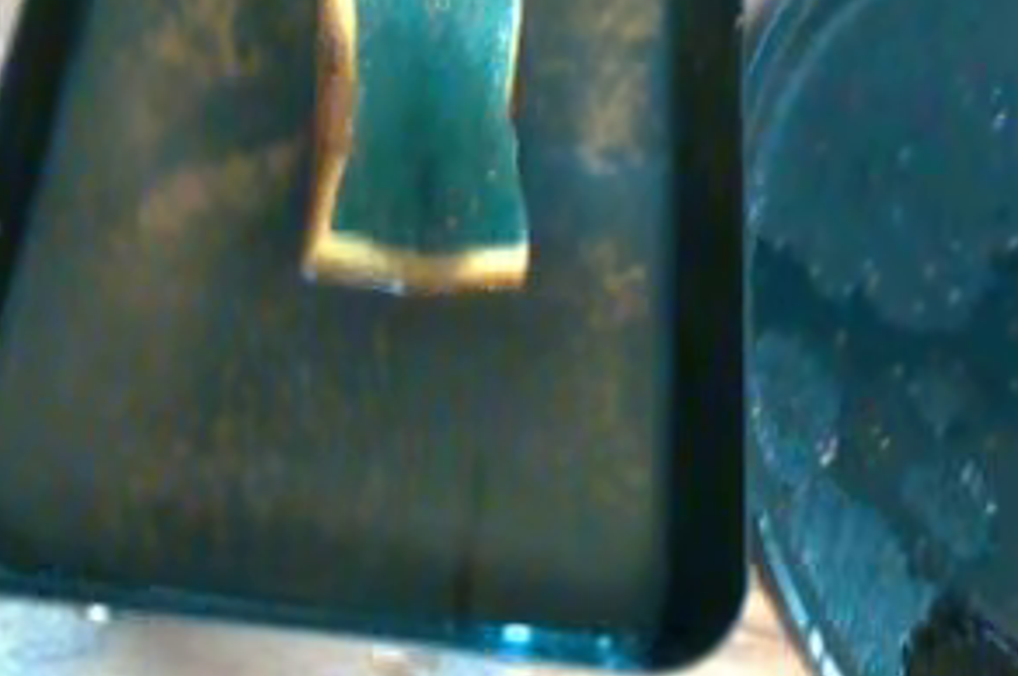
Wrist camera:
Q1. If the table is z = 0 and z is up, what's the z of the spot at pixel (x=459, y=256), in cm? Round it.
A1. Its height is 3 centimeters.

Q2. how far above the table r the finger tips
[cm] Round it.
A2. The drop is 18 centimeters.

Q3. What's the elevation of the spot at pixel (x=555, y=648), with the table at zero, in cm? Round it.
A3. Its height is 0 centimeters.

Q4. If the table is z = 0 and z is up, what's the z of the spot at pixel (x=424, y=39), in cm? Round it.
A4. Its height is 3 centimeters.

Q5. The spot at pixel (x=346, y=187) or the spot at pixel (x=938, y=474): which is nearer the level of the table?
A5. It's the spot at pixel (x=938, y=474).

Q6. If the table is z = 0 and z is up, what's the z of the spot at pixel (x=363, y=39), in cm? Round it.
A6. It's 3 centimeters up.

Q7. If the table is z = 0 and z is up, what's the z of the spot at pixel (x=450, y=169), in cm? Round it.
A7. It's 3 centimeters up.

